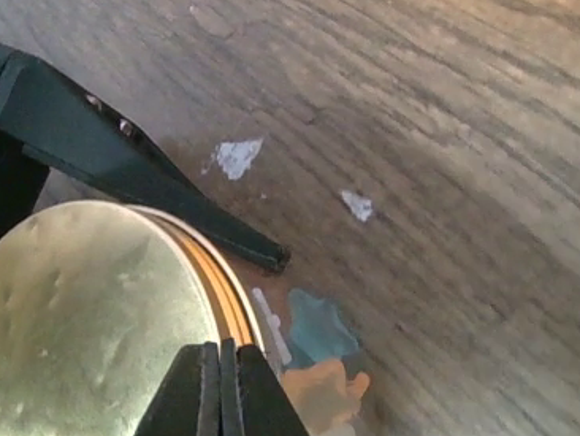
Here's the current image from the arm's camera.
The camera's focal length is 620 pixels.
Tell me the distance from the viewpoint to the round gold-cream lid at (61, 389). I need it in m.
Answer: 0.116
Say how far pixel (184, 284) is from the round gold-cream lid at (61, 389). I need it in m.
Answer: 0.034
Which sits closer to the camera, pixel (273, 99) or pixel (83, 187), in this frame?
Answer: pixel (273, 99)
Find the difference in distance from the camera, pixel (496, 197) versus pixel (184, 284). I need it in m.
Answer: 0.042
please estimate depth for pixel (496, 283)
I need it in m.
Answer: 0.148
